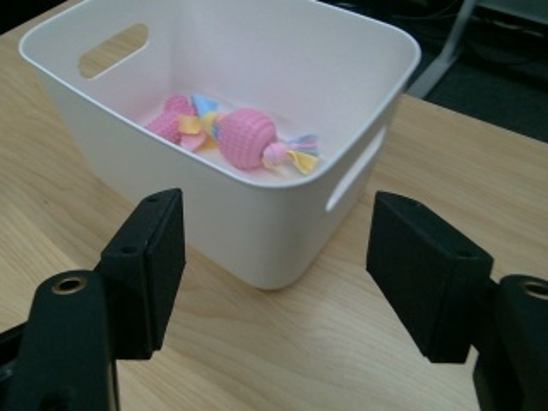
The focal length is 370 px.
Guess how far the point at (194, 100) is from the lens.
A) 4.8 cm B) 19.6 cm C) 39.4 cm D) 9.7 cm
C
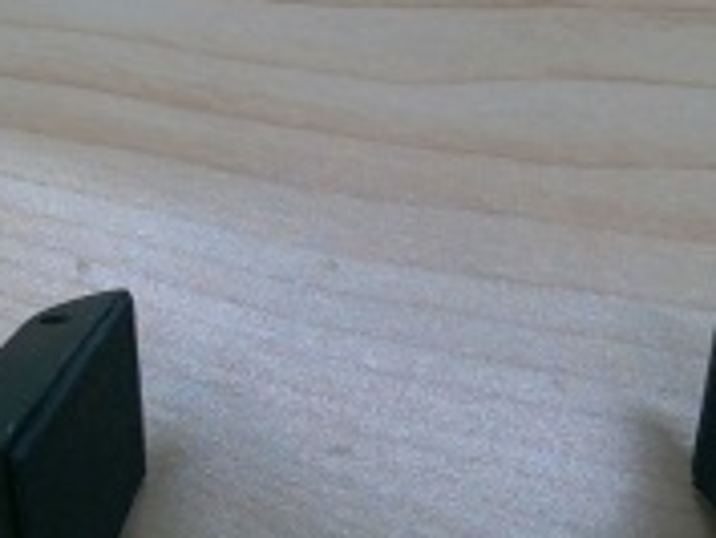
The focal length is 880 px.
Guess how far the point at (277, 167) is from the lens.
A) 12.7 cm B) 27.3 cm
A
